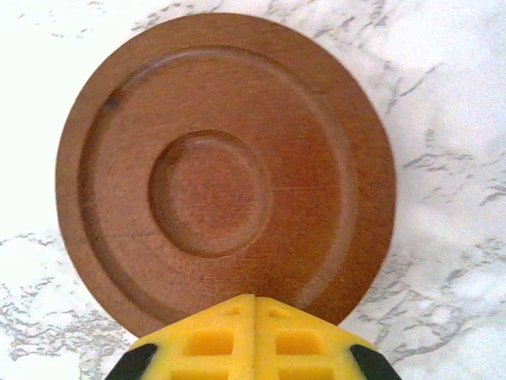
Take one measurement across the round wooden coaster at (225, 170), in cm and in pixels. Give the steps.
Actual size ≈ 10.9 cm
Edges: (56, 182), (392, 160)
Apparent size = √((392 − 56)² + (182 − 160)²) = 337 px
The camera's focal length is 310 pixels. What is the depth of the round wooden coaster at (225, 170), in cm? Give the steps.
Depth = focal length × actual size ÷ apparent size = 310 × 10.9 ÷ 337 = 10.0 cm
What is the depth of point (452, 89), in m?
0.09
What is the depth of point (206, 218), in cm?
10.0
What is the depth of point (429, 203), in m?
0.09
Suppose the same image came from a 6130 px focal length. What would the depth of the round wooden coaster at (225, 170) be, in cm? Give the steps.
Depth = focal length × actual size ÷ apparent size = 6130 × 10.9 ÷ 337 = 198.3 cm
